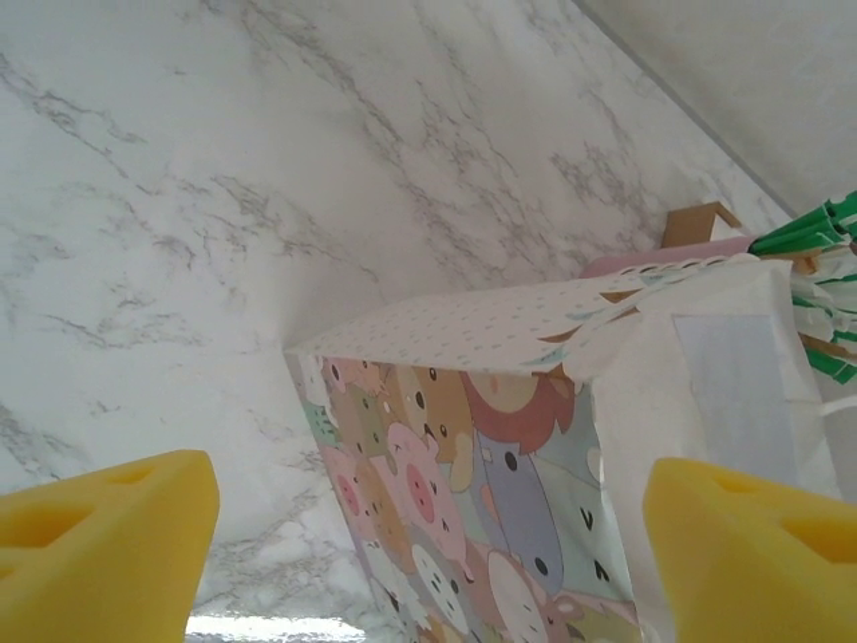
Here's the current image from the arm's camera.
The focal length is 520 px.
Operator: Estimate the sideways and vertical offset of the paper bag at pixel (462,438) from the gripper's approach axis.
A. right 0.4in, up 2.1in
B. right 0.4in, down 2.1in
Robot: B
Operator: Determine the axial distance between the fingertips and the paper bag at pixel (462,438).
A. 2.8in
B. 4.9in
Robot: A
